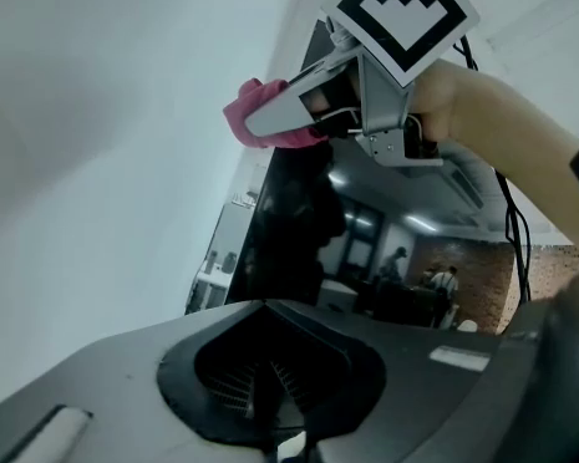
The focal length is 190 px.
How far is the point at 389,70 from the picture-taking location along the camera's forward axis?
0.08 m

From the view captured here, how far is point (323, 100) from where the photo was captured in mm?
119

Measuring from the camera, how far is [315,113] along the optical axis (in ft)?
0.42

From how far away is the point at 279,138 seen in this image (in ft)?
0.56

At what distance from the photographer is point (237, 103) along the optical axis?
14.8cm
